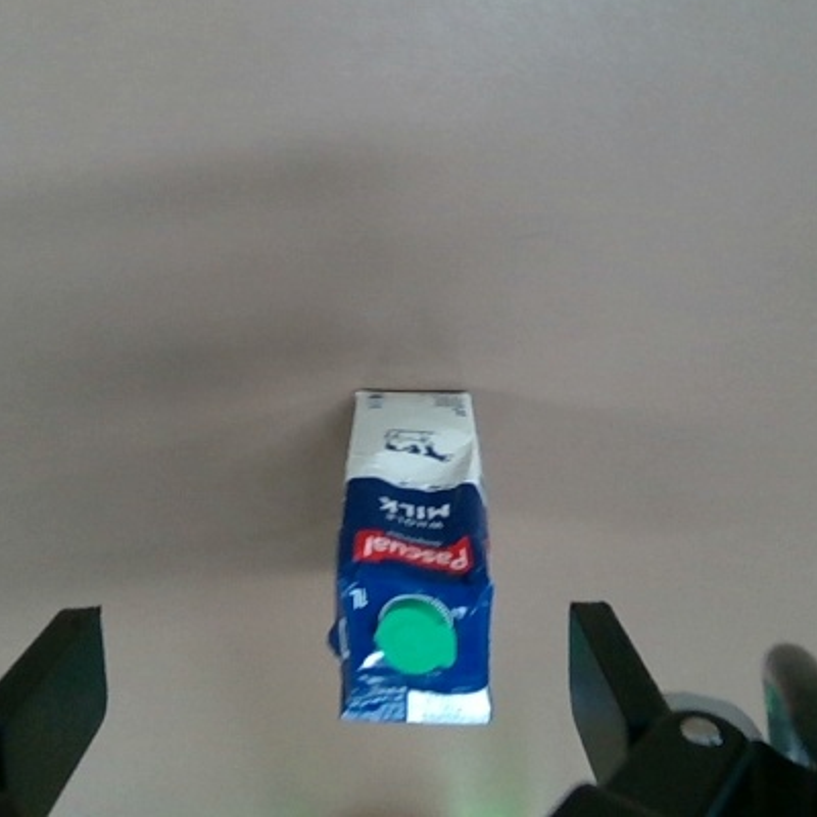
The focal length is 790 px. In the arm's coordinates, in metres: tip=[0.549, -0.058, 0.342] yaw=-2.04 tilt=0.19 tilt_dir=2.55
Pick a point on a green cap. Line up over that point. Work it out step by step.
Green cap: pixel (413, 634)
Going straight down, the gripper lands at: (378, 256)
Offset right in the image ≈ 0.018 m
Offset up in the image ≈ -0.124 m
Image right, in the arm's axes = (cos(yaw), sin(yaw)) = (cos(-2.04), sin(-2.04)) = (-0.452, -0.892)
Image up, in the arm's axes = (-sin(yaw), cos(yaw)) = (0.892, -0.452)
Move = offset right × image right + offset up × image up = 0.018 × (-0.452, -0.892) + (-0.124) × (0.892, -0.452) = (-0.119, 0.040) m
New position = tip + move = (0.549, -0.058) + (-0.119, 0.040) = (0.430, -0.018) m
Distance to move = √((-0.119)² + 0.040²) = 0.126 m
Lined up before the move (within 0.02 m)? 0.126 ≥ 0.02, so no
